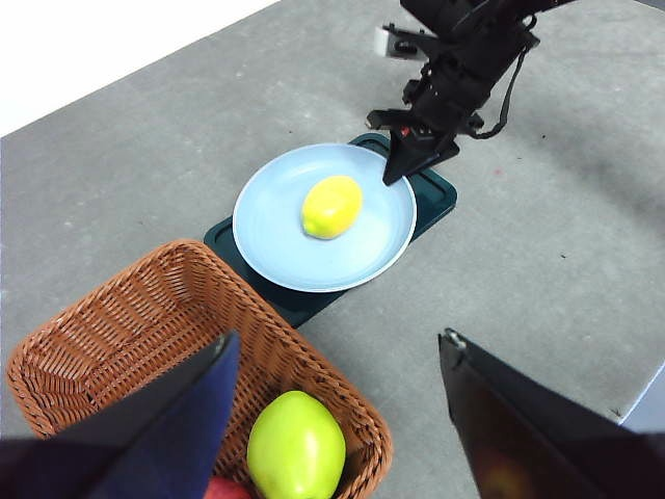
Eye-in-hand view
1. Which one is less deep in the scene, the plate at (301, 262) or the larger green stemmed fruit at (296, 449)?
Going with the larger green stemmed fruit.
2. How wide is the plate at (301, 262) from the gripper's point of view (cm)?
Around 20.1 cm, I'd say.
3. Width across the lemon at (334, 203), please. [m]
It measures about 0.062 m.
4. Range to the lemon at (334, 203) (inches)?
19.3 in or so.
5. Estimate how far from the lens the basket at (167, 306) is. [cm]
About 48.0 cm.
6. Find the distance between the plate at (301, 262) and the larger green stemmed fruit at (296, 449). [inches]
Just about 8.8 in.
